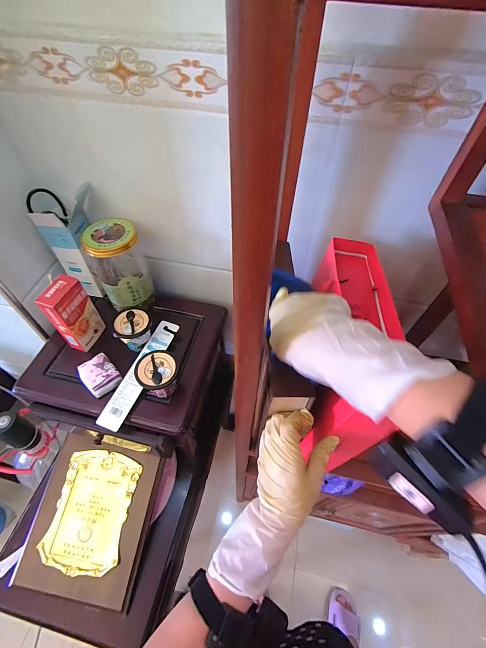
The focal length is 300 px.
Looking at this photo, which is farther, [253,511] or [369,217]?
[369,217]

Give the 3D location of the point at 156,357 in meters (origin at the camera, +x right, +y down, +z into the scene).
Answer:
(-0.152, 0.060, 0.528)

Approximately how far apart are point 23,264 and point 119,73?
0.394 m

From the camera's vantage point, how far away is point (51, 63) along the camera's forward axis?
1.367 ft

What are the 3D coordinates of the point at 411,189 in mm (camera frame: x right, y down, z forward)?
(252, -202, 450)

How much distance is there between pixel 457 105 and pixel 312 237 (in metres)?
0.246

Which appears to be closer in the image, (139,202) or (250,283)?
(250,283)

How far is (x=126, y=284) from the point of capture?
0.595 meters

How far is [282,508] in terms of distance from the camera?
32.5cm

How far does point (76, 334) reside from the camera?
57.2 centimetres

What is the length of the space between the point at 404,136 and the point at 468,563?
3.318 feet

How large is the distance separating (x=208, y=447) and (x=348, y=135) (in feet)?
2.323

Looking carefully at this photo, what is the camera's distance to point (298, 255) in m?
0.570

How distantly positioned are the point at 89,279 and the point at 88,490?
449mm

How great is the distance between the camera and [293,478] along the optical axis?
0.329 m

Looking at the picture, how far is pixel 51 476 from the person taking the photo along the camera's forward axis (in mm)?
647

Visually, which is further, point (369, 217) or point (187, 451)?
point (187, 451)

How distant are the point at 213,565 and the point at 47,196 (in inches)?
26.07

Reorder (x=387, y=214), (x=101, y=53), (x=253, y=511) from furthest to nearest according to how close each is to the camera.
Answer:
(x=387, y=214), (x=101, y=53), (x=253, y=511)

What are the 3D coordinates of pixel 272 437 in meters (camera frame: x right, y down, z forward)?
(0.034, 0.133, 0.353)

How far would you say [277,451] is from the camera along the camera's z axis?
344 millimetres

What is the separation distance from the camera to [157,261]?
0.692 m

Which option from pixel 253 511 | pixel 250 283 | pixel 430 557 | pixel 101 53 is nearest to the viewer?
pixel 250 283
